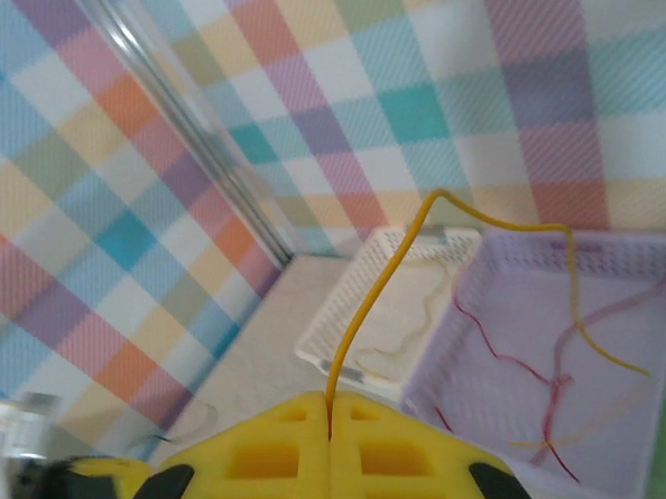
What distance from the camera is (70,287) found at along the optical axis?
73.0 centimetres

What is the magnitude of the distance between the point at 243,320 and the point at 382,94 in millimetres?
621

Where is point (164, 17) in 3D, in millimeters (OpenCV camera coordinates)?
(-277, -382, 713)

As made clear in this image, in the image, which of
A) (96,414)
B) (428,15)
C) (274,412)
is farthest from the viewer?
(96,414)

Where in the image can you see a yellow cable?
(361, 317)

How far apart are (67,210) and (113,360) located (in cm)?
28.1

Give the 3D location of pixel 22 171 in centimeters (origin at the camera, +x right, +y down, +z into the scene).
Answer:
(-48.5, -12.3, 67.1)

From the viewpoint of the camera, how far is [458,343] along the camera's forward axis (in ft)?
2.121

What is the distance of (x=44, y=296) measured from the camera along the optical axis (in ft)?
2.298

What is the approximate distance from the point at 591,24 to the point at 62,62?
2.473ft

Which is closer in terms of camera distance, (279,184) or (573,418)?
(573,418)

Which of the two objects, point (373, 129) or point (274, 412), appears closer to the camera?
point (274, 412)

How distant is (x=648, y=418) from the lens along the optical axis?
0.489m

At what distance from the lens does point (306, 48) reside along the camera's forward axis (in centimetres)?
62.3

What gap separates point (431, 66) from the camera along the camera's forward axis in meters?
0.553

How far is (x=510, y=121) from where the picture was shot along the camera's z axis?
0.555 meters

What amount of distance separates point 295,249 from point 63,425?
1.905ft

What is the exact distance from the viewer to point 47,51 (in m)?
0.690
